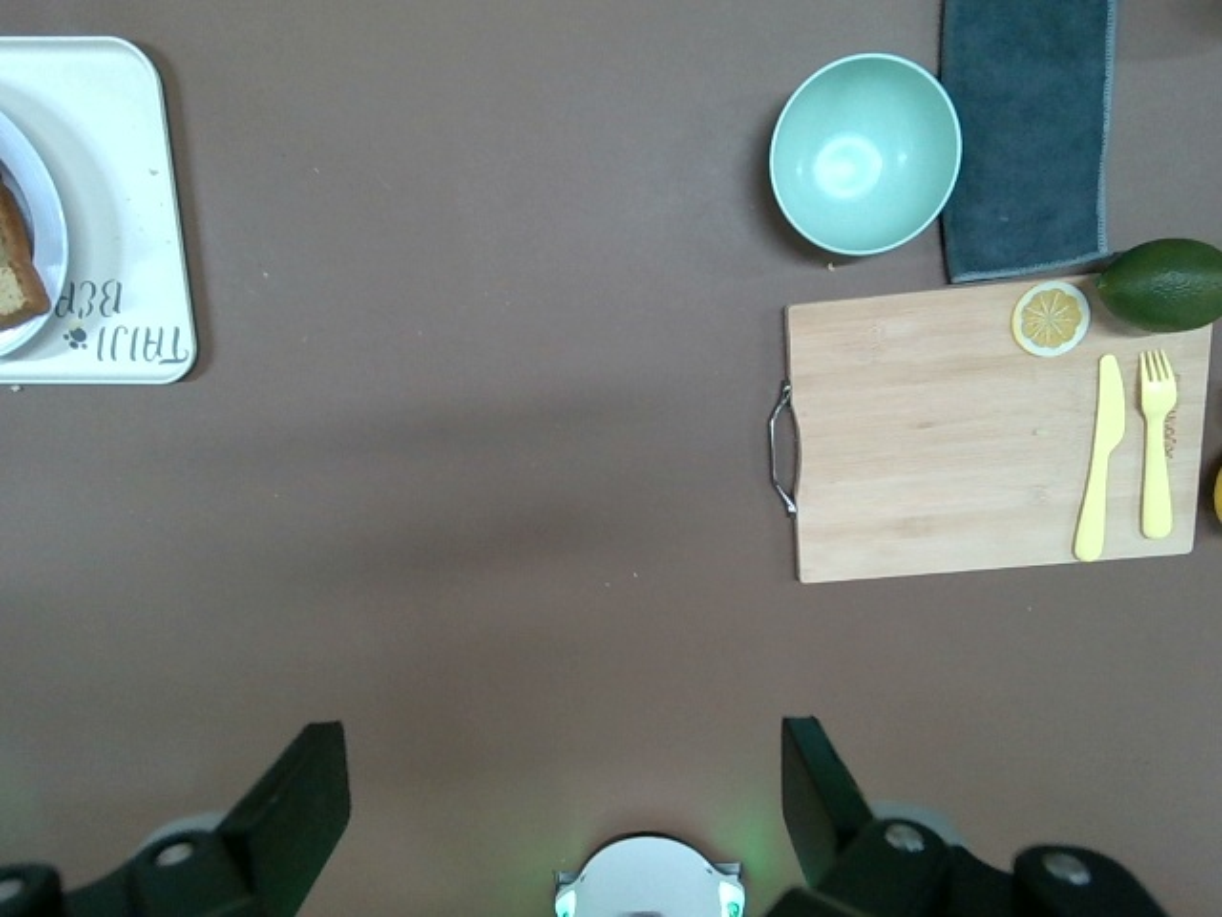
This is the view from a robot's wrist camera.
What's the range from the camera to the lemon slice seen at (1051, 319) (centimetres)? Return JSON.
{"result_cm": 57.4}

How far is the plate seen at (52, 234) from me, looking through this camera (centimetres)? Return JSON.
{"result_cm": 59.8}

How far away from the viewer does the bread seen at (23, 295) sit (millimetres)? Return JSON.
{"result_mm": 579}

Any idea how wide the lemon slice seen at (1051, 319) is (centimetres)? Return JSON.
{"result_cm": 5.9}

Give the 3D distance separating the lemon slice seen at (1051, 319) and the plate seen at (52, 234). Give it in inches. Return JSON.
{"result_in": 31.7}

